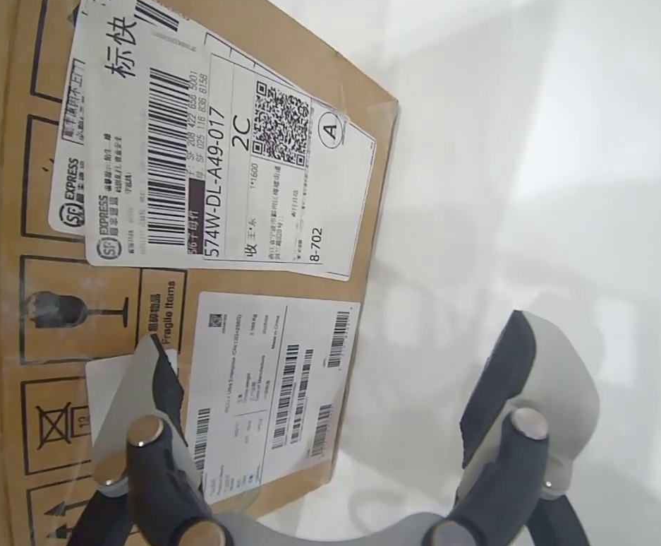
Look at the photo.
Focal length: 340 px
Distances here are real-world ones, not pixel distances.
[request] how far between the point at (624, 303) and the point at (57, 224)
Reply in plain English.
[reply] I'd say 18.6 cm.
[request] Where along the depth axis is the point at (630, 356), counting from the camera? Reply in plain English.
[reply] About 10.9 cm.
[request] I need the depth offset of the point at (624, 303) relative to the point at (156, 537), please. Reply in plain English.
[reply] 5.1 cm farther.
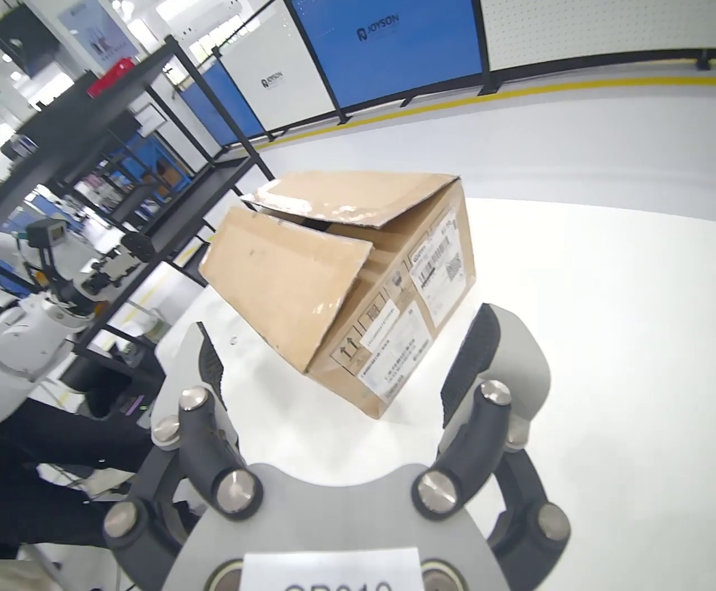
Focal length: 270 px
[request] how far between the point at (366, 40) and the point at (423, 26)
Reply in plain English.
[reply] I'd say 50.9 cm.
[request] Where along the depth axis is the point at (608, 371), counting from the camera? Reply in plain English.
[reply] About 25.2 cm.
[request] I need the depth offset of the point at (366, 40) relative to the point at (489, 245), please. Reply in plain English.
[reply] 170.7 cm farther.
